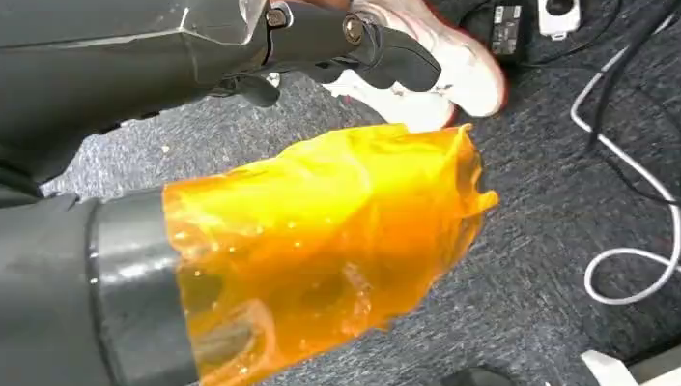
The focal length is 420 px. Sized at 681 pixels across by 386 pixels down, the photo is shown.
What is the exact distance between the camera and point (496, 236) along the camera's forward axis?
0.56 m

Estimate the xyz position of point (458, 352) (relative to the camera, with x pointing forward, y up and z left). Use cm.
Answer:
(55.0, -20.9, -15.4)

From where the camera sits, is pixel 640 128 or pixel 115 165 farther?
pixel 115 165

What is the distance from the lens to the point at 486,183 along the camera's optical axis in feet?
1.92

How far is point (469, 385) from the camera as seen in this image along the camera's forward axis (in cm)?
52.3

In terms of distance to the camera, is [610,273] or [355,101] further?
[355,101]

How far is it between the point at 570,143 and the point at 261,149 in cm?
49.9

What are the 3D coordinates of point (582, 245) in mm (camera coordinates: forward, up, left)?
(521, -65, -301)

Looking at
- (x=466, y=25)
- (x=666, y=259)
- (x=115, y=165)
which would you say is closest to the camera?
(x=666, y=259)

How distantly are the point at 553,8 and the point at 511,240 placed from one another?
32.9cm

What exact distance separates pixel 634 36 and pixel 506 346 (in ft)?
1.45

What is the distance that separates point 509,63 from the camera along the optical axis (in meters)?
0.61

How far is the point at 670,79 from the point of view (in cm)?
52.6

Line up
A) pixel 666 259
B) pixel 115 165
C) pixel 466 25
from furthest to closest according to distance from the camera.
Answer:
pixel 115 165, pixel 466 25, pixel 666 259

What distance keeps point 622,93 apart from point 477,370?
405mm

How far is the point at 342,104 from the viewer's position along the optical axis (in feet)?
2.37

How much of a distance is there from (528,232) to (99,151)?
90.6 centimetres

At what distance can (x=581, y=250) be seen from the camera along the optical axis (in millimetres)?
522

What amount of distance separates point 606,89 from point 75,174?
1057 millimetres

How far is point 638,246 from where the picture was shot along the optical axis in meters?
0.50

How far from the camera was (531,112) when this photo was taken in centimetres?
58.4

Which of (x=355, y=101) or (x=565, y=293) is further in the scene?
(x=355, y=101)

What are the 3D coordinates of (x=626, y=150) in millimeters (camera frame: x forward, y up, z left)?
(527, 54, -361)
